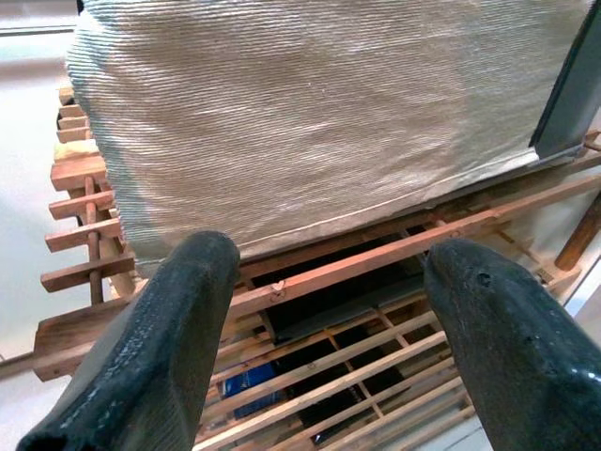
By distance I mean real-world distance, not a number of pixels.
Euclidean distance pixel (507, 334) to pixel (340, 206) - 196 millimeters
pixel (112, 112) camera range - 178 millimeters
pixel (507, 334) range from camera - 65 millimeters
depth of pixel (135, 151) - 190 millimeters
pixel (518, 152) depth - 327 millimeters
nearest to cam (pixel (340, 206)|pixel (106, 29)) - pixel (106, 29)
